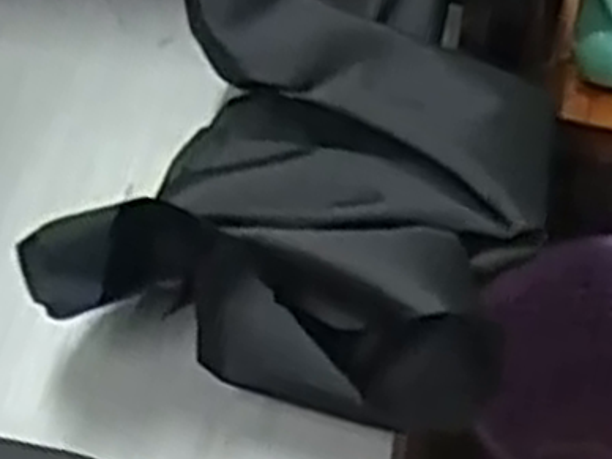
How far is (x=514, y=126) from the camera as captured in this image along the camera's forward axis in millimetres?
486

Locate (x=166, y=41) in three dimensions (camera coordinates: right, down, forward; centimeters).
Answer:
(-6.4, -8.6, 58.6)

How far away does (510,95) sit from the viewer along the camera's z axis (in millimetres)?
497

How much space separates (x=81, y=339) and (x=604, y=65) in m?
0.618

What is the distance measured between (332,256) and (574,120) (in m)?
0.580

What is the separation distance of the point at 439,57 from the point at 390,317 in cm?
13.5

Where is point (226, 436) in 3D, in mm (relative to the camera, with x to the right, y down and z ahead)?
(-29, 75, 453)

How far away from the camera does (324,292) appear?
1.433 ft

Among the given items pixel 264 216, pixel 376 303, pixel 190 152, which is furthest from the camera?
pixel 190 152

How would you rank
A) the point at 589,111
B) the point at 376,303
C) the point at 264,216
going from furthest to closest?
the point at 589,111, the point at 264,216, the point at 376,303

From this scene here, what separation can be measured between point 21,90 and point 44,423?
176mm

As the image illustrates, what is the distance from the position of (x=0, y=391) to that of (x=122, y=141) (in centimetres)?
12.6

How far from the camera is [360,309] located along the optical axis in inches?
16.87

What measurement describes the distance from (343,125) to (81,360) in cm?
13.7

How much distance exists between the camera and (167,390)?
0.463 meters

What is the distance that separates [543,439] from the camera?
3.970ft

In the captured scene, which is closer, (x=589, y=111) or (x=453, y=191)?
(x=453, y=191)

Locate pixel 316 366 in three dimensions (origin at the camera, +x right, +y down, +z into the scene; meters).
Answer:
(0.003, 0.046, 0.424)

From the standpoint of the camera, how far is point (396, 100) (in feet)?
1.628

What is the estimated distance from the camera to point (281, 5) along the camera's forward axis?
0.525 m

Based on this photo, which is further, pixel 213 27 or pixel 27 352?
pixel 213 27

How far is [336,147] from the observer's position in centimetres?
50.2

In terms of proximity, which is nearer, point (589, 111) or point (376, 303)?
point (376, 303)
